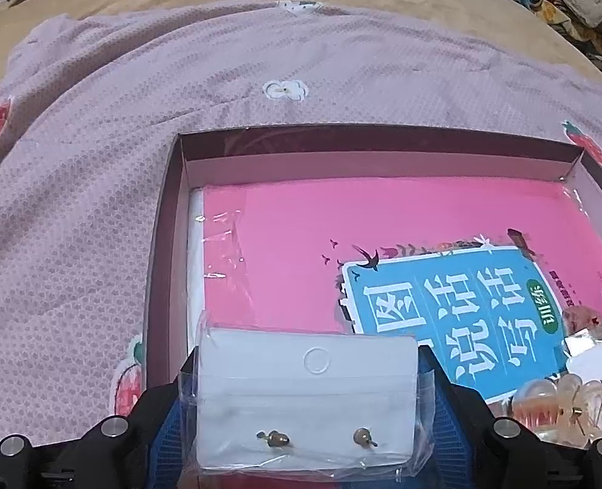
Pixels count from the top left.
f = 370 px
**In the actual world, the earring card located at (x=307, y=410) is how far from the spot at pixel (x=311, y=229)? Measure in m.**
roughly 0.118 metres

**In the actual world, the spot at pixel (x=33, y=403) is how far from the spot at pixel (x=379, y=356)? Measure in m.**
roughly 0.147 metres

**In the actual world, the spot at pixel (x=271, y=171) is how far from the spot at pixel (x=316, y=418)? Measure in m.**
roughly 0.149 metres

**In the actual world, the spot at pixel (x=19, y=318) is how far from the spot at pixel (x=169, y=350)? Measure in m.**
roughly 0.088 metres

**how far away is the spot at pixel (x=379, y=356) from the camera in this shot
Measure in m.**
roughly 0.102 metres

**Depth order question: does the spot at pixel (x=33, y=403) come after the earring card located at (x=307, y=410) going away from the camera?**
yes

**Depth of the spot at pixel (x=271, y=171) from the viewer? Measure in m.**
roughly 0.210 metres

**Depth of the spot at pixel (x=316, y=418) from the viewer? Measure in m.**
roughly 0.091 metres

